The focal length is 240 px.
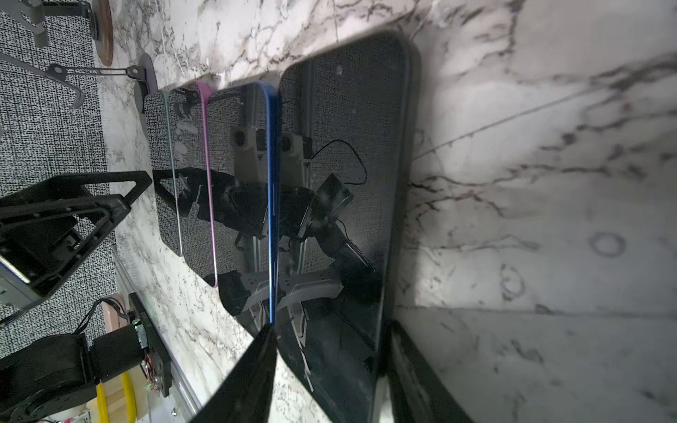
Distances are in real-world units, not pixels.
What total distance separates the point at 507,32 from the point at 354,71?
0.043 metres

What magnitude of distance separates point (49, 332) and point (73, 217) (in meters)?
0.604

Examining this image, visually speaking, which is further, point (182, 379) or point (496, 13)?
point (182, 379)

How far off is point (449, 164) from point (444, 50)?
3.3 cm

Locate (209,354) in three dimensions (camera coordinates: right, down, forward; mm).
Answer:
(-119, 142, 235)

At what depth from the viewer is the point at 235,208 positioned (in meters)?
0.145

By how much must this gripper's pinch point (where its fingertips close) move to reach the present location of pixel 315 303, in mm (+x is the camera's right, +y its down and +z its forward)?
(-5, -7, 15)

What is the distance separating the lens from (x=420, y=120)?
0.080 meters

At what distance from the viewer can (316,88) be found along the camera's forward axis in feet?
0.304

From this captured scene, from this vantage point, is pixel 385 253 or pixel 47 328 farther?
pixel 47 328

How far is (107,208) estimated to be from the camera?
0.614 ft

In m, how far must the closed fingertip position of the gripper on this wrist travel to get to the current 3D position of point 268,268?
0.051

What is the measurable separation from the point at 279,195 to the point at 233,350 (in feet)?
0.506

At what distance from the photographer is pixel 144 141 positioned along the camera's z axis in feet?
0.973

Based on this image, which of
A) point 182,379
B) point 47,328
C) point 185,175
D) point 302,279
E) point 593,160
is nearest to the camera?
point 593,160

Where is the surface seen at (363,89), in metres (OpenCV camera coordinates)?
(0.012, -0.036, 0.080)

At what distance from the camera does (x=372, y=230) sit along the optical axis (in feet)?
0.276

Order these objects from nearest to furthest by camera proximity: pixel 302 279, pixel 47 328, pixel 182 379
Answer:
pixel 302 279
pixel 182 379
pixel 47 328

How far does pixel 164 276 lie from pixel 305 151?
1.013 feet

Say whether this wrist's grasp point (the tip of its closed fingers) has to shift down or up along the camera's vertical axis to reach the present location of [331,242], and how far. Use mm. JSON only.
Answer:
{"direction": "up", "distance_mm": 35}

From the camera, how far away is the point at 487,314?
0.074 m

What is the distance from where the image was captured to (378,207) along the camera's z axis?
0.082m

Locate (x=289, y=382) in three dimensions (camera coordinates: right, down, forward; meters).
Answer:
(-0.025, 0.107, 0.149)

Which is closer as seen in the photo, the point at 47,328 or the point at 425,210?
the point at 425,210

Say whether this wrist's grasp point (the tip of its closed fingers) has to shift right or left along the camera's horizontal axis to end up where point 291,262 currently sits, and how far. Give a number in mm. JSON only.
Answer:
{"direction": "left", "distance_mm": 18}

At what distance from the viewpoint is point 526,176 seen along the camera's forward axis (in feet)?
0.210

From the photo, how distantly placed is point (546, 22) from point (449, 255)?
63 millimetres
